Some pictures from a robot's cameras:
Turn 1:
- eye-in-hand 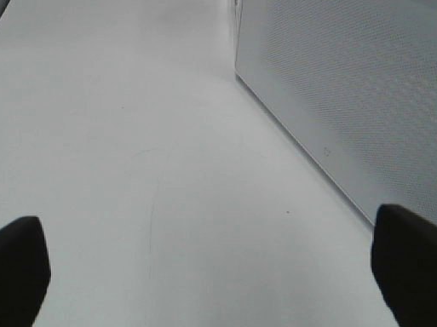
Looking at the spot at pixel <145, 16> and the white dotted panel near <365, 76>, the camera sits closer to the white dotted panel near <365, 76>.
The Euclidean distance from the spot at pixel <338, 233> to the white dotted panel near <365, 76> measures 15.6 centimetres.
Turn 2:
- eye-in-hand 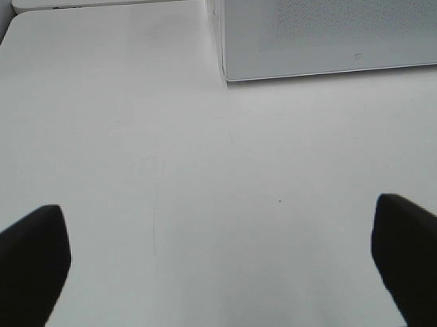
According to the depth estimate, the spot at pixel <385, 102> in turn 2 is 52.2 centimetres from the camera.
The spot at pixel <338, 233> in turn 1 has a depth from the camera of 42.1 centimetres.
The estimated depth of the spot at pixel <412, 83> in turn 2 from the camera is 54.2 centimetres.
